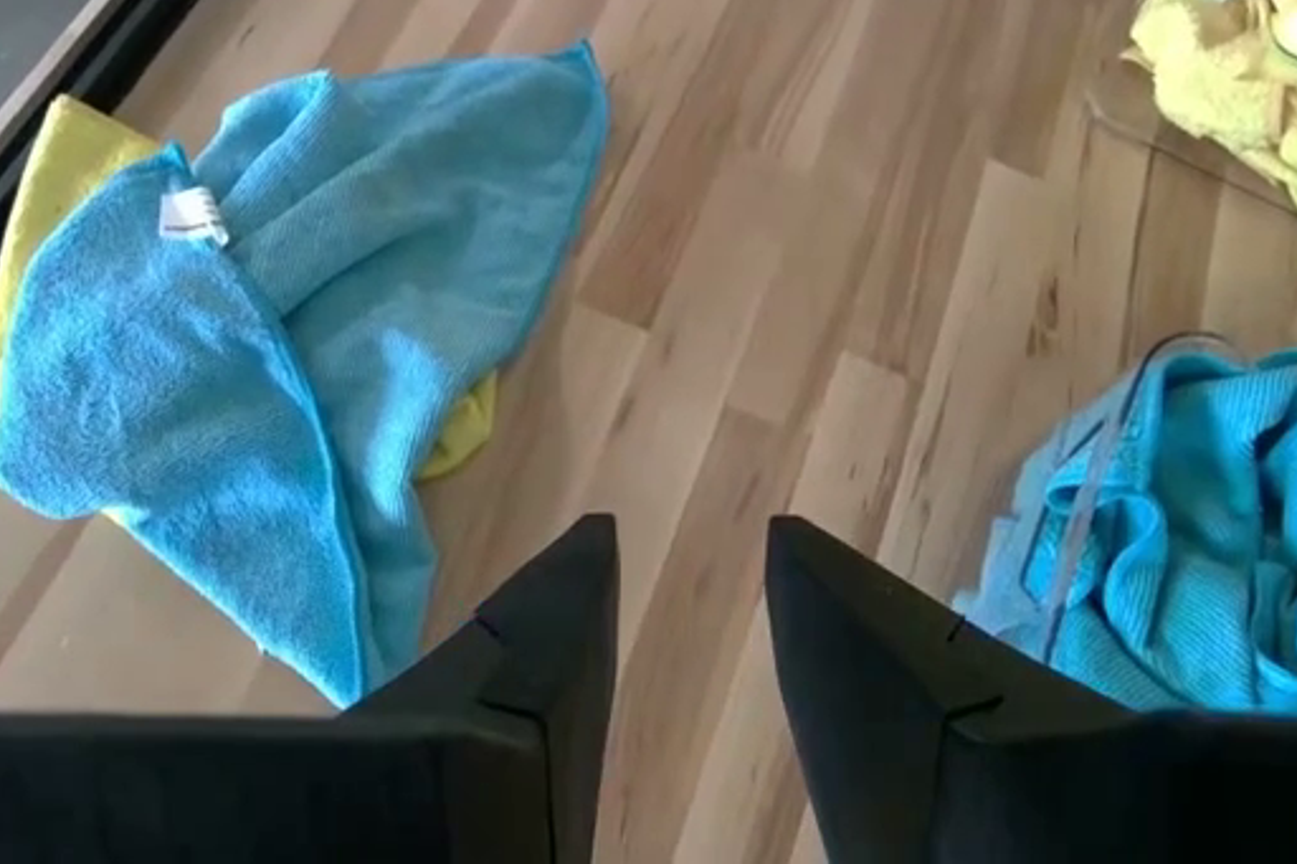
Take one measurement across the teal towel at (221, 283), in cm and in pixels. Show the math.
True size ~ 17.0 cm
Edges: (64, 225), (477, 379)
Apparent size = sqrt((477 - 64)**2 + (379 - 225)**2) = 441 px
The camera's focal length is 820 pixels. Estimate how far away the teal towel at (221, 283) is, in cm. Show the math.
Distance = focal length * true size / apparent size = 820 * 17.0 / 441 = 31.6 cm
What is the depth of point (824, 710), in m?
0.08
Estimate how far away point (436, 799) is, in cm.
3.6
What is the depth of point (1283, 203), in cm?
45.6
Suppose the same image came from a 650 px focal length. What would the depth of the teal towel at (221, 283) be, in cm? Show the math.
Distance = focal length * true size / apparent size = 650 * 17.0 / 441 = 25.1 cm
